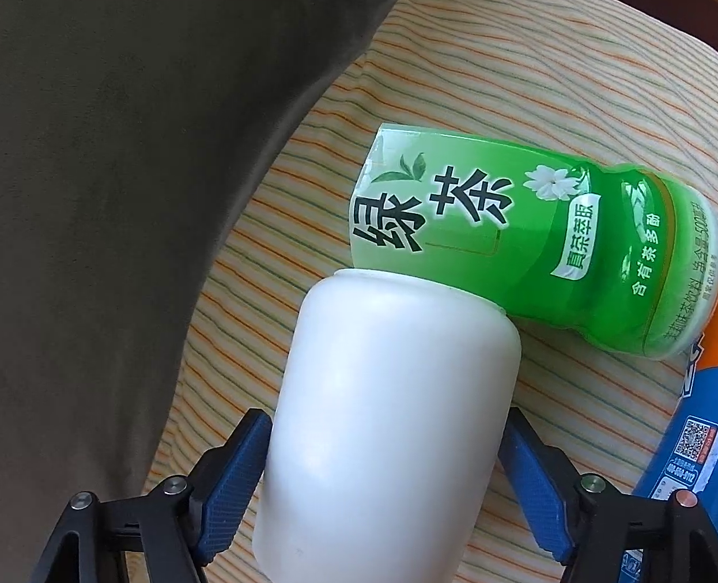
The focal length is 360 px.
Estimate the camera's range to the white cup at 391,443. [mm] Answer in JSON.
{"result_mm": 67}
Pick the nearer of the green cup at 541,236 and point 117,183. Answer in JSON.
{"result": "green cup at 541,236"}
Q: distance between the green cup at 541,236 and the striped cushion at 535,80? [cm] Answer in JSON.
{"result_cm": 10.6}
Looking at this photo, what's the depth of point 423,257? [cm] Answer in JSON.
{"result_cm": 7.7}
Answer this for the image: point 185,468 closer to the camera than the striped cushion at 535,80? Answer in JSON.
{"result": false}
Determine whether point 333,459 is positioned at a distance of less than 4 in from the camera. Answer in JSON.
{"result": true}
